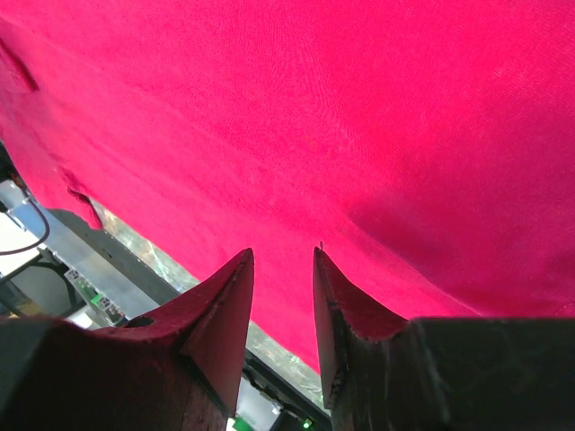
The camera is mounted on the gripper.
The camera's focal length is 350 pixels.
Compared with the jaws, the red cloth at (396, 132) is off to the right.
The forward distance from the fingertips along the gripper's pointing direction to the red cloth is 2 centimetres.
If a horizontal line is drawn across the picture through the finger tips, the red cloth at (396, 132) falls above it.
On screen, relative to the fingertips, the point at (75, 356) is lower.
